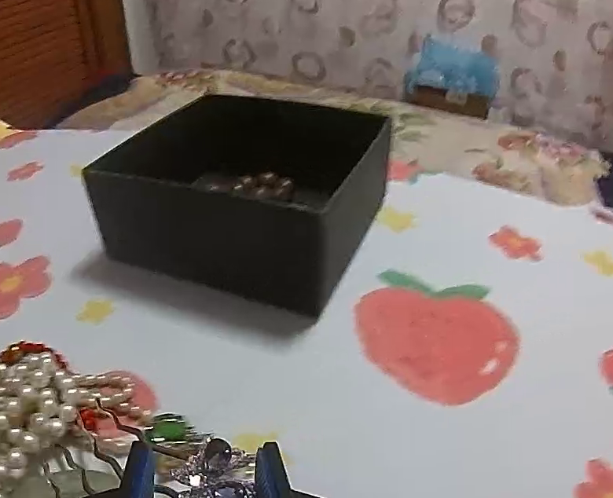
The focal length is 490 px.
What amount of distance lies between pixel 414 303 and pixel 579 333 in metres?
0.092

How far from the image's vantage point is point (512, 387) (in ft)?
0.627

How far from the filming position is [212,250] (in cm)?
22.0

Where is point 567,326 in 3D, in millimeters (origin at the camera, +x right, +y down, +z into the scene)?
(137, 33, 224)

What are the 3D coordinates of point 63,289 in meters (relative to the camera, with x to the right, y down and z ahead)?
(-0.128, 0.019, 0.233)

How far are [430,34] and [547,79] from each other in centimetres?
52.0

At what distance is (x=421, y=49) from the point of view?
6.312 ft

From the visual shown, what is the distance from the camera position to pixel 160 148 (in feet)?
0.919

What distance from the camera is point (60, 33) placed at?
1107 mm

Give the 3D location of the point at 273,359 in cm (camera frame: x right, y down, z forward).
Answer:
(-1.4, 4.6, 20.0)

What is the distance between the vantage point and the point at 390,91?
6.766 feet

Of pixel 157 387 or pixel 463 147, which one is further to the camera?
pixel 463 147

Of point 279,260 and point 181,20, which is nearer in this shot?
point 279,260

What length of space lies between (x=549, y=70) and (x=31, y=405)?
2138mm

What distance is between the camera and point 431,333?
0.706 feet

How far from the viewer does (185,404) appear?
17.7 cm

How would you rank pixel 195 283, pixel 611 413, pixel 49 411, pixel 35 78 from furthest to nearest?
pixel 35 78
pixel 195 283
pixel 611 413
pixel 49 411

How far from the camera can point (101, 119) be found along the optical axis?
1.084 m

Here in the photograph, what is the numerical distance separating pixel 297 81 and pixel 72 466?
217.4cm

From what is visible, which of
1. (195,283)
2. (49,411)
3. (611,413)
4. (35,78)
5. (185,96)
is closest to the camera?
(49,411)

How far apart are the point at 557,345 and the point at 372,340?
3.78 inches

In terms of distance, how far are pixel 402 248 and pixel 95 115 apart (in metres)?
1.061

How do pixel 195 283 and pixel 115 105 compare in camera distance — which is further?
pixel 115 105
